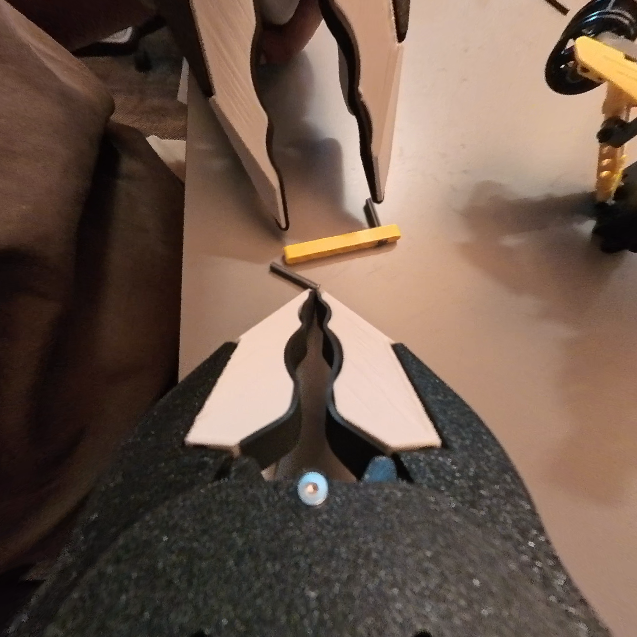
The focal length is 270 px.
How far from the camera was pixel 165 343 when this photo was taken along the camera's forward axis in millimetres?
167

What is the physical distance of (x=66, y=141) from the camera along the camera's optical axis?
0.13 m

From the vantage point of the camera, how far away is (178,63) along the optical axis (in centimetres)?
108.9

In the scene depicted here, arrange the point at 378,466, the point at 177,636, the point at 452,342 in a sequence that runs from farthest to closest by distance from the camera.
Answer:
the point at 452,342 → the point at 378,466 → the point at 177,636

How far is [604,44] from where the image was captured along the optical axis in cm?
11.5

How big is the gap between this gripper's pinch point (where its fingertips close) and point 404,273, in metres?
0.06

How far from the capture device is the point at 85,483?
166 millimetres

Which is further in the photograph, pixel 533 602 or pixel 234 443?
pixel 234 443

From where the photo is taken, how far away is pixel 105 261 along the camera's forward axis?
0.15m

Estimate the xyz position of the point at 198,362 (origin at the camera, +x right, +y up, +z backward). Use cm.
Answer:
(-6.4, -2.3, -14.3)

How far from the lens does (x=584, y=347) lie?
15.9cm

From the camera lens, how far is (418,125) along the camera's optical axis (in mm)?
188

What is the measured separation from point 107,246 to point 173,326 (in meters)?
0.06

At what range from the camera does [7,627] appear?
0.586 ft

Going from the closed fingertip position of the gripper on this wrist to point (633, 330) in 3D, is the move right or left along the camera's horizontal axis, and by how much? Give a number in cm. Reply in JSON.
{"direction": "right", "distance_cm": 19.2}

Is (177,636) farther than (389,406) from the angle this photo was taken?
No

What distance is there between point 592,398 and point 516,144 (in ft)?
0.57

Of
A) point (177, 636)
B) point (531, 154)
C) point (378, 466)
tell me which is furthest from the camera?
point (531, 154)

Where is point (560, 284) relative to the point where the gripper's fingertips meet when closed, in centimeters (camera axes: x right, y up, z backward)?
(15.2, 0.7, -1.5)

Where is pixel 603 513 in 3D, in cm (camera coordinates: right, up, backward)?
(14.8, -10.1, -13.9)

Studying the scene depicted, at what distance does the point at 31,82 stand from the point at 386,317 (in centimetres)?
20.3

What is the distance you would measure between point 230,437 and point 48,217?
130 mm

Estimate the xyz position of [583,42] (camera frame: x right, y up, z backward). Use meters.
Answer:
(0.114, 0.119, -0.115)

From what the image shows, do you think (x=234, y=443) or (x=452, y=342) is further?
(x=452, y=342)

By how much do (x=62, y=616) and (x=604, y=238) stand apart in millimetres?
280

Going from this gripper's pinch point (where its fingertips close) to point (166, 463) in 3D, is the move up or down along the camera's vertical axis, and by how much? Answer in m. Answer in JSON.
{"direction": "down", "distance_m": 0.047}

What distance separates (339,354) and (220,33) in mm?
136
